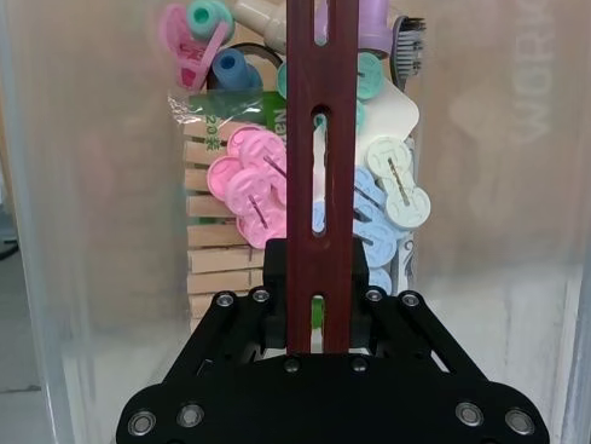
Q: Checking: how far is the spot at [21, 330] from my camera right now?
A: about 922 millimetres
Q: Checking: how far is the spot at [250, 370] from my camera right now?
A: about 122 millimetres
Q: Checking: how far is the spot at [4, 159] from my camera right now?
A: about 400 millimetres
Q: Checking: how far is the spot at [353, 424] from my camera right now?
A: about 109 millimetres
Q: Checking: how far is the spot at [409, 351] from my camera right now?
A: about 138 millimetres
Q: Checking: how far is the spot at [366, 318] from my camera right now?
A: about 152 millimetres
